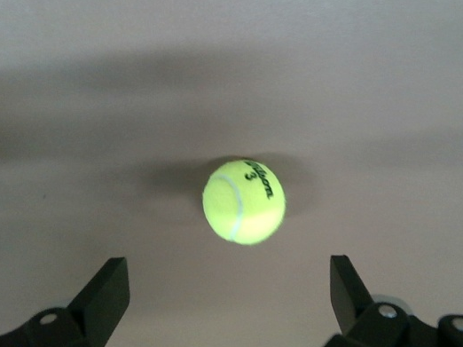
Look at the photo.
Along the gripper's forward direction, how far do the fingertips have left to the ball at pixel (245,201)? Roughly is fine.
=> 9 centimeters
